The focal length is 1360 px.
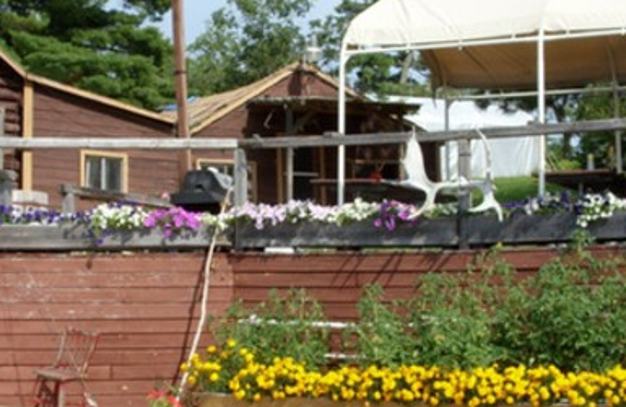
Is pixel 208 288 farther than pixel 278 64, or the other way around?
pixel 278 64

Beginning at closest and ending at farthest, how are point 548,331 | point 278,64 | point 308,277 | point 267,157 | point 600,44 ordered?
1. point 548,331
2. point 308,277
3. point 600,44
4. point 267,157
5. point 278,64

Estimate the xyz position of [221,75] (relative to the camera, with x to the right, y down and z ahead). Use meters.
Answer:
(-3.42, -4.79, 51.19)

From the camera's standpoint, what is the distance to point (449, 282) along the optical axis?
10416 mm

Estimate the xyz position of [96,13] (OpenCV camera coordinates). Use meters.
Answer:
(-5.06, -4.43, 31.88)

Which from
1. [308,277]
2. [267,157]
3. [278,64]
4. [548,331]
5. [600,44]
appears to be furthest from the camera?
[278,64]

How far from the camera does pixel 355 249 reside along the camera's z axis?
1113 cm

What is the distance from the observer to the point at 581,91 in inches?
648

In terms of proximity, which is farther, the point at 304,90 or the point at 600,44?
the point at 304,90

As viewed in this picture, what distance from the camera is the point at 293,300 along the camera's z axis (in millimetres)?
11038

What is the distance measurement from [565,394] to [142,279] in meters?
3.92

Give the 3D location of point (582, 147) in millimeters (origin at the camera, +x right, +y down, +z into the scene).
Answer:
(6415, -1333, 32496)

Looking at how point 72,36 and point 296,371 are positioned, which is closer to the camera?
point 296,371

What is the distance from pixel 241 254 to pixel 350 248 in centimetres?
102

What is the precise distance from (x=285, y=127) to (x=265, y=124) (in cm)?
51

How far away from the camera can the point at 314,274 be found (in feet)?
36.5

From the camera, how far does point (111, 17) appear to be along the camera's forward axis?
3212 centimetres

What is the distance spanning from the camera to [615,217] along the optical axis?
10185 mm

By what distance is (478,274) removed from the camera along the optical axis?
10473mm

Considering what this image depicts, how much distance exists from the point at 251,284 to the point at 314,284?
641 mm

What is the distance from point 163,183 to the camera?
87.0 ft

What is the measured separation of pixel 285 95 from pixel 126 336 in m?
16.6

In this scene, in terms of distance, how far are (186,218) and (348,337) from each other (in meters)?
1.88
